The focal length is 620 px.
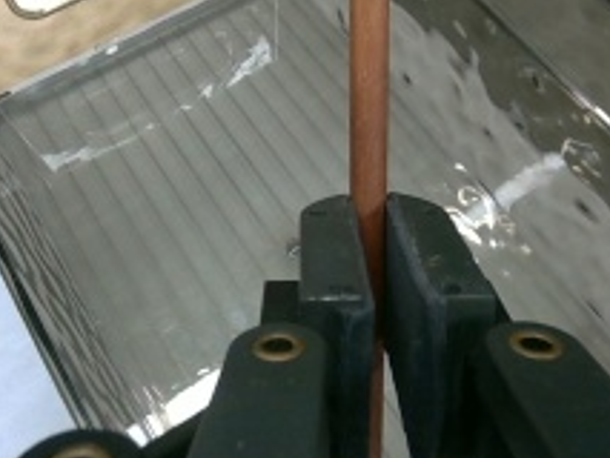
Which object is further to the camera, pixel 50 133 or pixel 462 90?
pixel 50 133

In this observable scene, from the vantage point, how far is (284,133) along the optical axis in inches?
9.95

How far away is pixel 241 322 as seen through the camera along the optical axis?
8.70 inches

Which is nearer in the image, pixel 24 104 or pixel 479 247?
pixel 479 247

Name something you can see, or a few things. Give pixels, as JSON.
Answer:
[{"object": "chopstick", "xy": [370, 32]}]

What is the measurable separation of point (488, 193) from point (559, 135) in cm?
5.4

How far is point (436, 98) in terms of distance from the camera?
9.22 inches

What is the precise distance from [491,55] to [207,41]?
13.2 centimetres

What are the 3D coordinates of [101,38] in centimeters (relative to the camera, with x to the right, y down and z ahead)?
(-8.8, -8.3, 26.8)

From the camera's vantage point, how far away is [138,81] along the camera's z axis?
264 millimetres

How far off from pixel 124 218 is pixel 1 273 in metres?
0.090

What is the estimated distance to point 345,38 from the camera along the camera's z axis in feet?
0.893

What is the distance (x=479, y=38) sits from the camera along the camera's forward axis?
19.5cm

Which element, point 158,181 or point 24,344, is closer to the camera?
point 24,344

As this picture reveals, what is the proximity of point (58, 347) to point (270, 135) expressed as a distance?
13.1 centimetres

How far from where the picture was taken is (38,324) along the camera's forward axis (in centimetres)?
14.7

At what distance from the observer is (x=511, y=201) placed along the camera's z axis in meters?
0.227

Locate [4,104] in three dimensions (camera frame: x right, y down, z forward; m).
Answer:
(-0.126, -0.052, 0.259)
